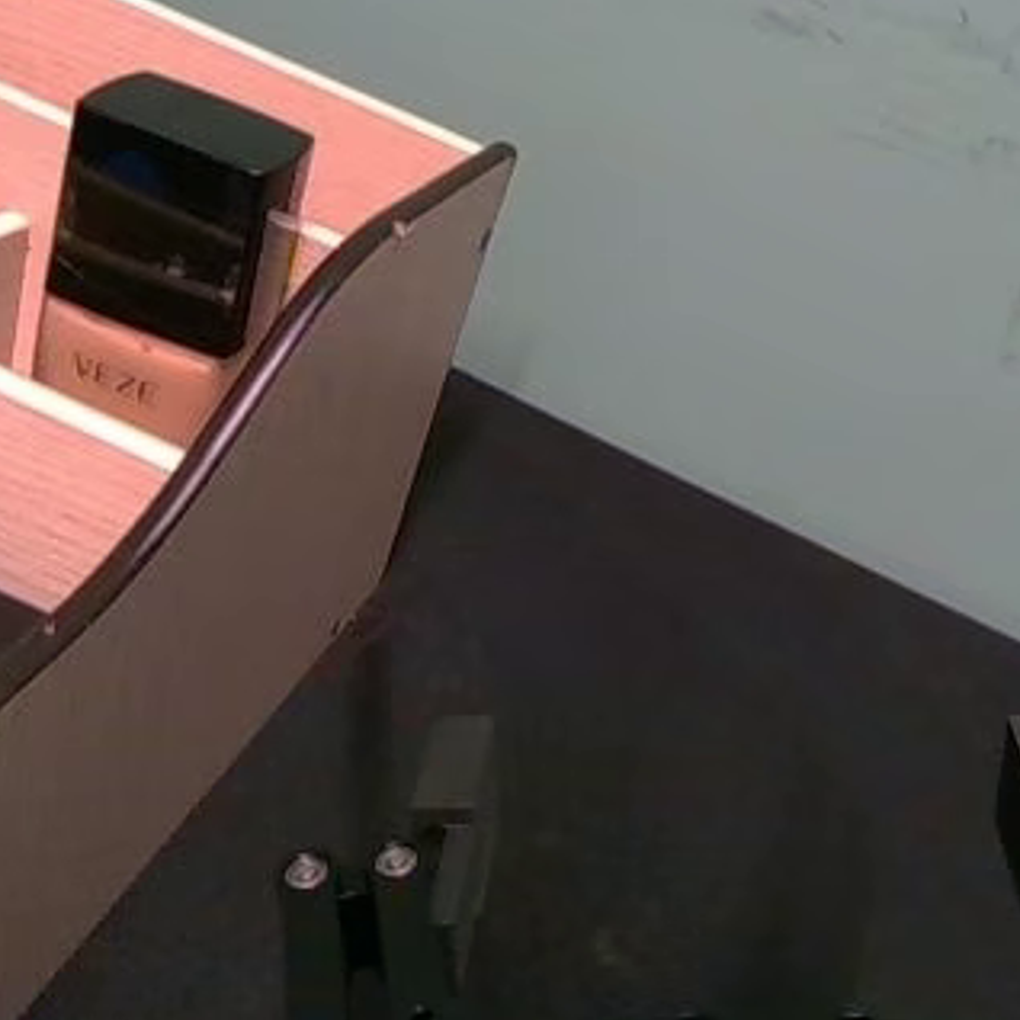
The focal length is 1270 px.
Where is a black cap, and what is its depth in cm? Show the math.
Position in the image: (174, 171)
Edge pixels: (135, 324), (205, 94)
Apparent span = sqrt((205 - 135)**2 + (324 - 94)**2) = 240 px
Actual span ~ 4.5 cm
Distance = focal length * actual span / apparent span = 1270 * 4.5 / 240 = 23.8 cm
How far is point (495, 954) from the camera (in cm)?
27.2
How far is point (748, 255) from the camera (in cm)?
45.1
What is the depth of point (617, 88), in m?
0.442
